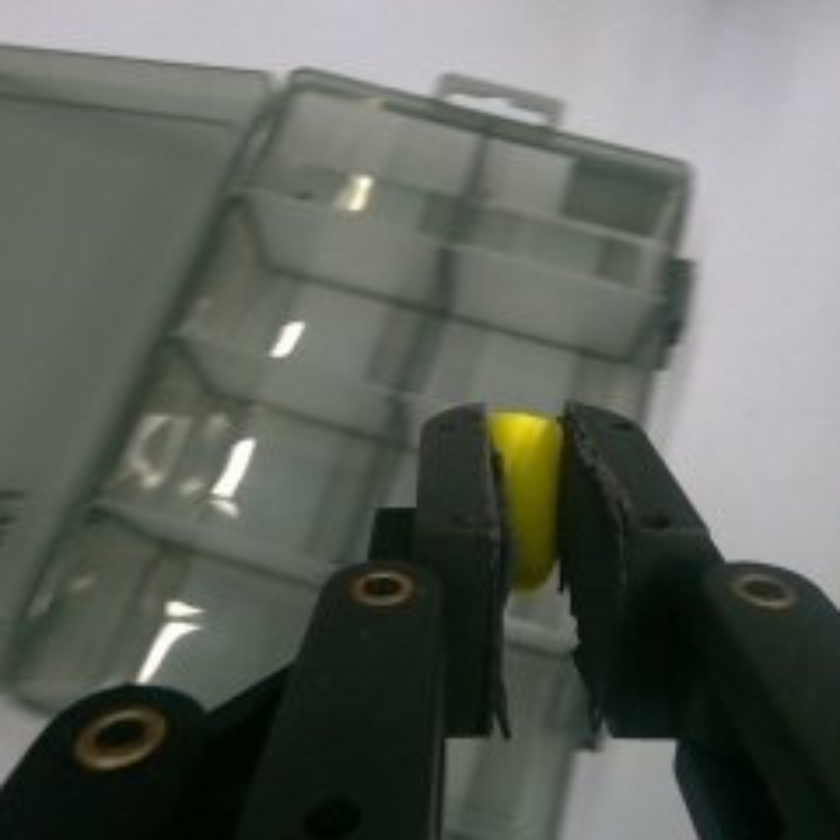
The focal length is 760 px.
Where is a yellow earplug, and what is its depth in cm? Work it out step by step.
Position in the image: (523, 432)
Endpoints: (526, 414), (526, 589)
Apparent size = 589 − 414 = 175 px
Actual size ≈ 2.3 cm
Depth = focal length × actual size / apparent size = 760 × 2.3 / 175 = 10.0 cm
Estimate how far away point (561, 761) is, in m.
0.21
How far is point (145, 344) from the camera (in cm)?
24.3
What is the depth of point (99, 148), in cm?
27.0
